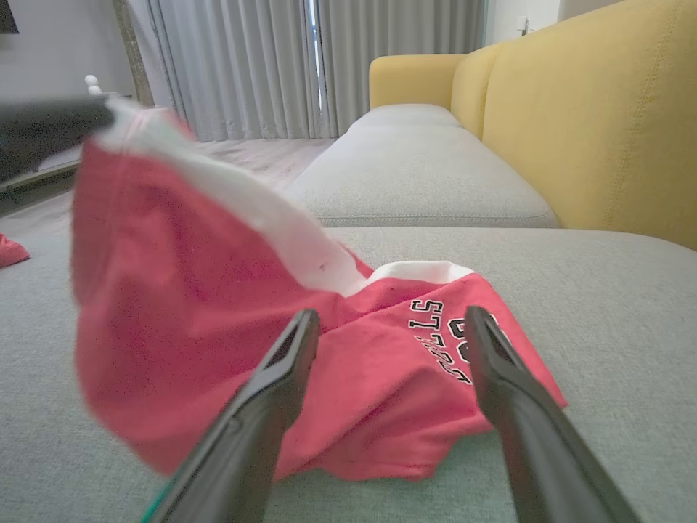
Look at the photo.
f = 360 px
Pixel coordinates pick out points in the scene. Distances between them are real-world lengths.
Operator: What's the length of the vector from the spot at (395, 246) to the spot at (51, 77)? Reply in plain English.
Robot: The distance separating the spot at (395, 246) and the spot at (51, 77) is roughly 3.21 m.
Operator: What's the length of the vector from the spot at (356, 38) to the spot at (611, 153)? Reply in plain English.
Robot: The distance separating the spot at (356, 38) and the spot at (611, 153) is roughly 3.36 m.
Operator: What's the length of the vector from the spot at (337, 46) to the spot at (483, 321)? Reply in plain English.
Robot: The distance separating the spot at (337, 46) and the spot at (483, 321) is roughly 3.83 m.
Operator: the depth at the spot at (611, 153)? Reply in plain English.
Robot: The z-distance from the camera to the spot at (611, 153) is 0.52 m.
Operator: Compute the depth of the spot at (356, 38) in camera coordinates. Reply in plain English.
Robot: From the look of it, the spot at (356, 38) is 3.34 m from the camera.
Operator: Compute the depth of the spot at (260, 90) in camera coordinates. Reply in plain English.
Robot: The distance from the camera to the spot at (260, 90) is 3.66 m.
